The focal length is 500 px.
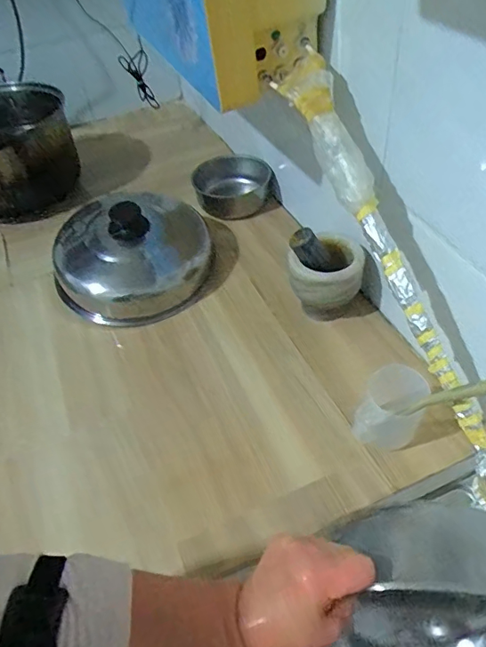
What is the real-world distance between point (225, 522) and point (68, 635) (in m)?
0.269

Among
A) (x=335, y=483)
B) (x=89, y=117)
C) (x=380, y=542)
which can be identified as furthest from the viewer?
(x=89, y=117)

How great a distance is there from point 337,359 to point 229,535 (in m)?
0.339

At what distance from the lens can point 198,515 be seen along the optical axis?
577mm

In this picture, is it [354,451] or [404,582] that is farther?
[354,451]

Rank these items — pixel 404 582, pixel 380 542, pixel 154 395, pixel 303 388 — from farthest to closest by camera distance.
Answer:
pixel 154 395 > pixel 303 388 > pixel 380 542 > pixel 404 582

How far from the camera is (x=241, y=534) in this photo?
56.5 cm

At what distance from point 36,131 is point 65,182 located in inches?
3.83

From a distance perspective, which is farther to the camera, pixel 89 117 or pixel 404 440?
pixel 89 117

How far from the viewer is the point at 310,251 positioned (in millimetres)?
679

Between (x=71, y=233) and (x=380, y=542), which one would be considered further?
(x=71, y=233)

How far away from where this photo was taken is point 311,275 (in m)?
0.679

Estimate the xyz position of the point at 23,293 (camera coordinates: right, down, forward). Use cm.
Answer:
(-37.8, -5.1, 85.7)

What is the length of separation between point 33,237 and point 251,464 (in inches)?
25.35

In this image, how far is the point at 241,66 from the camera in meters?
0.543

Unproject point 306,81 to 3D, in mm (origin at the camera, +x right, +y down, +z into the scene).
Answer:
(74, -283, 580)

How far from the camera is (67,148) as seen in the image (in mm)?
892

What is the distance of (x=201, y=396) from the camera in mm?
688

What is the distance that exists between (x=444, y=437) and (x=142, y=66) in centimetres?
93.7

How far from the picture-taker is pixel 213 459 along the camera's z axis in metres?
0.619

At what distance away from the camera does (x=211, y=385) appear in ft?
2.291

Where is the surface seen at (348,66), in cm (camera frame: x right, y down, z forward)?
(13.2, -32.3, 62.4)

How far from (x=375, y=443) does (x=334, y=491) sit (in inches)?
2.89
